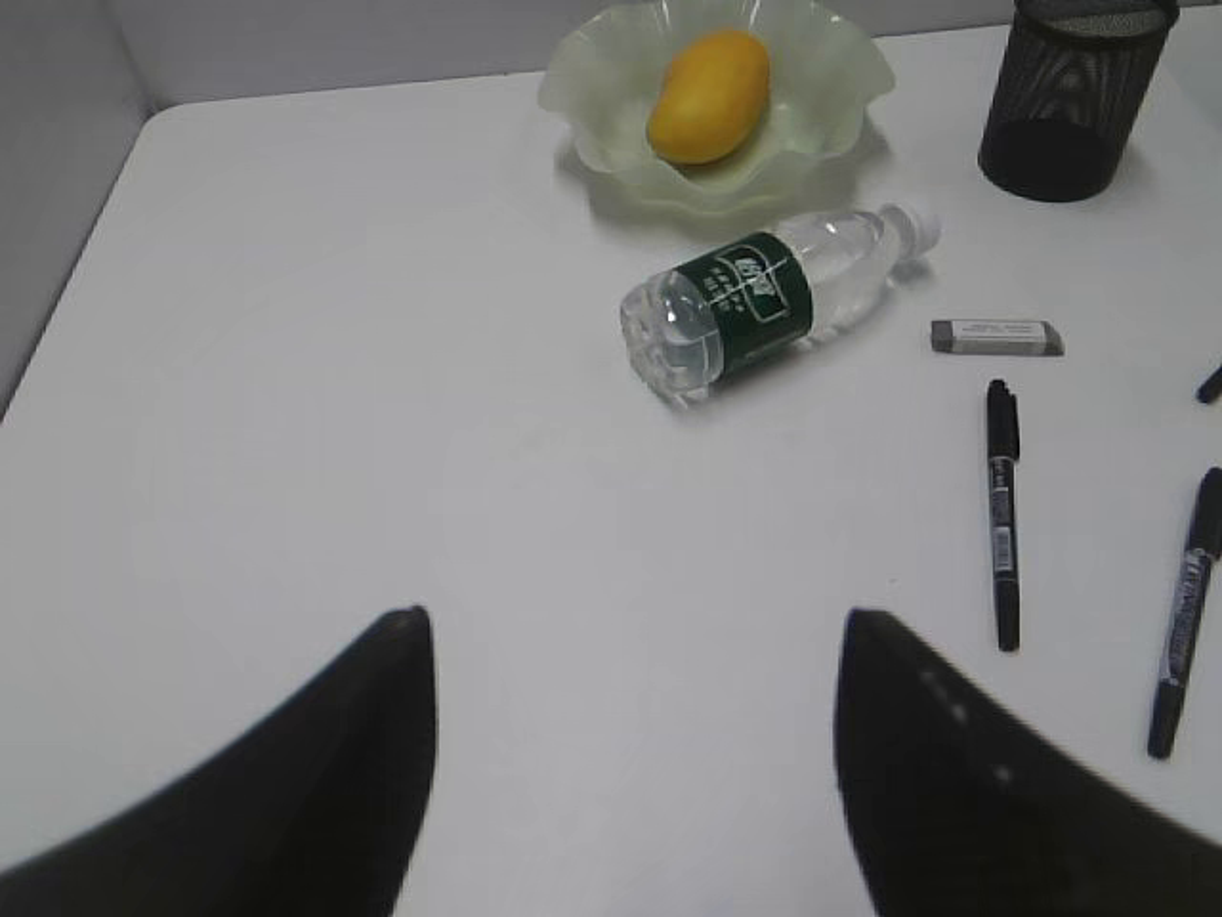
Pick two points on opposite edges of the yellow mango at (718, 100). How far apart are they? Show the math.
Real size ≈ 6.2 cm
Edge pixels: (665, 81), (760, 116)
Size in the image = √((760 - 665)² + (116 - 81)²) = 101 px
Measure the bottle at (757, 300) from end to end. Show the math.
Real size ≈ 18.2 cm
Edge pixels: (630, 357), (936, 222)
Size in the image = √((936 - 630)² + (357 - 222)²) = 334 px
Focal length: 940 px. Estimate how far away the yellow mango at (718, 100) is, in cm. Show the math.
Depth = focal length · real size / size in the image = 940 · 6.2 / 101 = 57.7 cm
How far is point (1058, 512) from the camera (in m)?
0.408
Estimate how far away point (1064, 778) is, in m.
0.080
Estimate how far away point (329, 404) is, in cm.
48.0
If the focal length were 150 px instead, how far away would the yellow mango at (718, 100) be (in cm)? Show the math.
Depth = focal length · real size / size in the image = 150 · 6.2 / 101 = 9.2 cm
